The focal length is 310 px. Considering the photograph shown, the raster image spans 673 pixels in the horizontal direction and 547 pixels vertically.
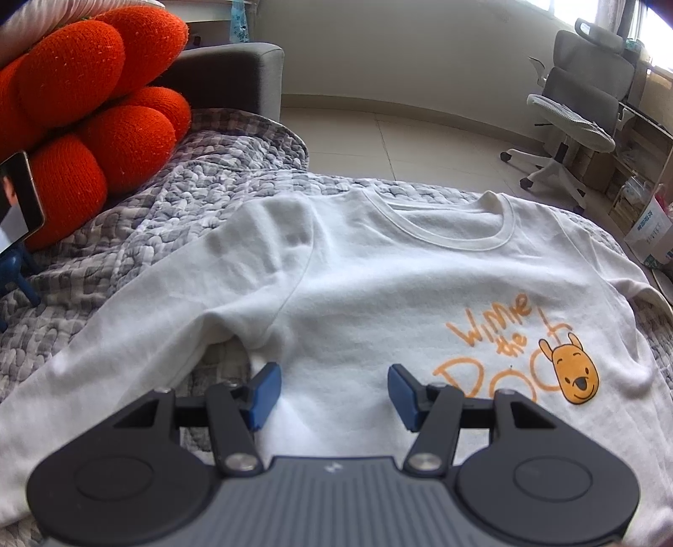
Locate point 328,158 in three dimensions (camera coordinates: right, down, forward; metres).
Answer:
(-0.018, -0.598, 1.272)

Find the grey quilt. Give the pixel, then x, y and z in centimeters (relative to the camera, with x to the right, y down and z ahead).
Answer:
(177, 219), at (-14.5, -7.2, 26.3)

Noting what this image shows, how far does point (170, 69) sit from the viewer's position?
366 millimetres

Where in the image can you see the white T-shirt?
(379, 286)

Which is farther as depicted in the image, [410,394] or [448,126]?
[448,126]

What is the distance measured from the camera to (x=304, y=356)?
0.177 metres

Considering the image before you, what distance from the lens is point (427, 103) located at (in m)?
1.694

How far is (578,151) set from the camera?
58.77 inches

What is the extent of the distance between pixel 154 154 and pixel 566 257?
458 millimetres

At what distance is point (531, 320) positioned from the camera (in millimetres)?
207

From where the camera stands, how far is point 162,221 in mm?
258

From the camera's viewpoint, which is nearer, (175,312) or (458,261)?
(175,312)

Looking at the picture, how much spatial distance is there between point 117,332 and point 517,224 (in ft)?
1.191

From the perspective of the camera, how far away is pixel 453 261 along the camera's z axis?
23.0cm

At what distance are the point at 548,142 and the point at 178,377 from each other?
254.3 cm

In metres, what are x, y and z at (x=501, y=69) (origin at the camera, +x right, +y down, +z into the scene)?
(1.100, -1.482, 1.424)

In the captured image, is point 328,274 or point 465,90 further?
point 465,90

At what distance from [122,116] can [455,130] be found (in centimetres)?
201.6

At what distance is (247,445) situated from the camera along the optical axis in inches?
2.65
